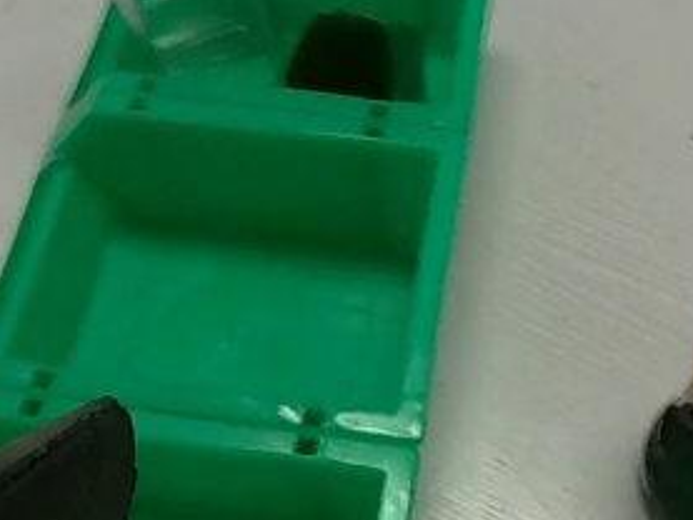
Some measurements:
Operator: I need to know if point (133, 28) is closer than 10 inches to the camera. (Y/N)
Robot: N
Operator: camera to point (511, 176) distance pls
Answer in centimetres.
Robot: 44.2
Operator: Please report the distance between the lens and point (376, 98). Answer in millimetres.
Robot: 404
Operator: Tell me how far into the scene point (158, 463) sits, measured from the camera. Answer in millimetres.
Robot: 325
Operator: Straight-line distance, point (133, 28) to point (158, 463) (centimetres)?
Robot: 20.2
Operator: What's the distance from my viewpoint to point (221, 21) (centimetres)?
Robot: 42.5
